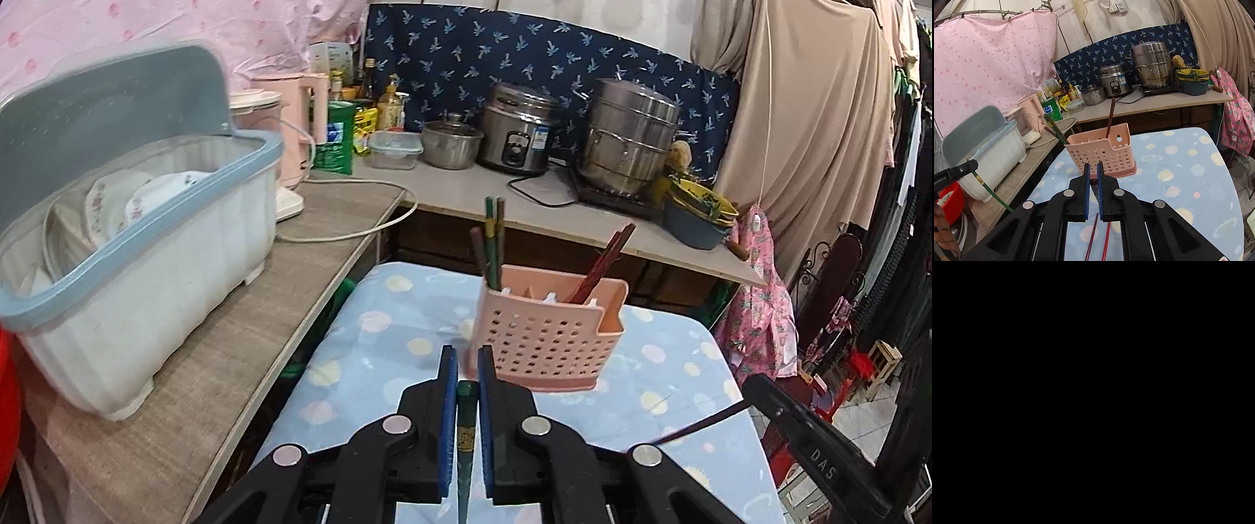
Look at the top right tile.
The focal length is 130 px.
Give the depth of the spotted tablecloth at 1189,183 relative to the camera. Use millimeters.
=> Roughly 262 millimeters.
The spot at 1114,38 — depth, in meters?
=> Maybe 0.985 meters.
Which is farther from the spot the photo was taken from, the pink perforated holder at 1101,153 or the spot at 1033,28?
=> The spot at 1033,28 is deeper.
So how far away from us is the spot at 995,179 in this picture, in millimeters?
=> Around 388 millimeters.
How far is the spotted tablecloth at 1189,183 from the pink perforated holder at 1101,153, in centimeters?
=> ~26.0 centimeters
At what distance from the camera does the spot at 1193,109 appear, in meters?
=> Roughly 0.669 meters.
